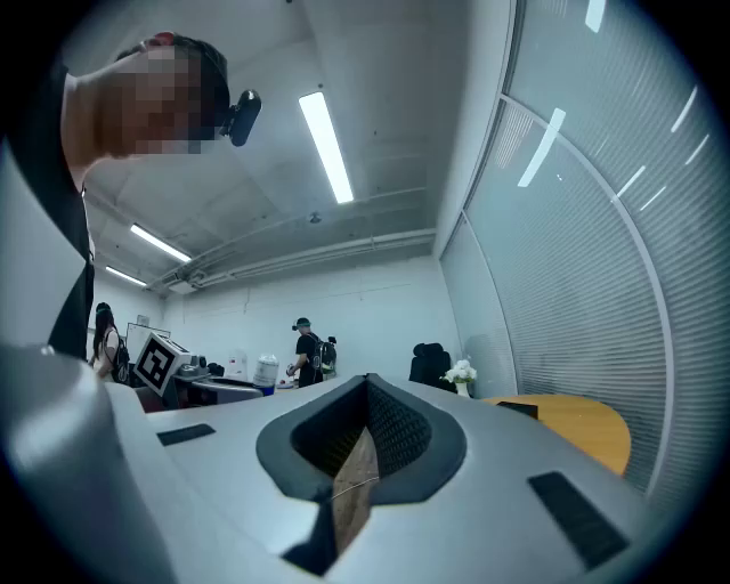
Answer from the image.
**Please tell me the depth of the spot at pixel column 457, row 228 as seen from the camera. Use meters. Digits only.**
1.771

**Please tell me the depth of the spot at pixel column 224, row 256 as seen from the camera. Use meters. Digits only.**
3.140

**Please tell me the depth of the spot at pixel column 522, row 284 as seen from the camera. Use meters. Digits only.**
0.935

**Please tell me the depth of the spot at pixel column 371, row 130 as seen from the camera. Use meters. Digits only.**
1.744

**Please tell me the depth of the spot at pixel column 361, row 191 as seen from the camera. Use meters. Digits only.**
2.608

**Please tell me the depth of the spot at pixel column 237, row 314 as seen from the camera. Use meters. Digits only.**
3.179

